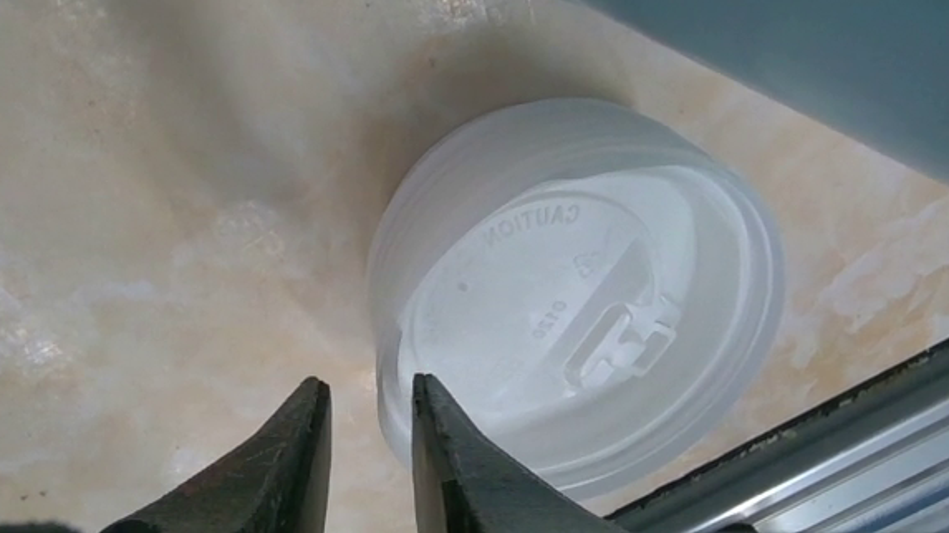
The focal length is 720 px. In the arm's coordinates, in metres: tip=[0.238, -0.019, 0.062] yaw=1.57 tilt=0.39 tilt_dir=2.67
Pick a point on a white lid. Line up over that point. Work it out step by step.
White lid: at (577, 292)
Where the gripper would land: (339, 272)
Offset right in the picture ≈ 0.049 m
Offset up in the picture ≈ 0.012 m, ignoring height (the point only appears below the landing spot because of the viewpoint)
Picture right, in the arm's axes = (cos(yaw), sin(yaw)) = (cos(1.57), sin(1.57)) = (0.001, 1.000)
Picture up, in the arm's axes = (-sin(yaw), cos(yaw)) = (-1.000, 0.001)
Move = offset right · picture right + offset up · picture up = 0.049 · (0.001, 1.000) + 0.012 · (-1.000, 0.001) = (-0.012, 0.049) m
New position = tip + move = (0.238, -0.019) + (-0.012, 0.049) = (0.226, 0.030) m
Length of the move = √((-0.012)² + 0.049²) = 0.050 m
Lined up already (within 0.02 m)? 0.050 ≥ 0.02, so no
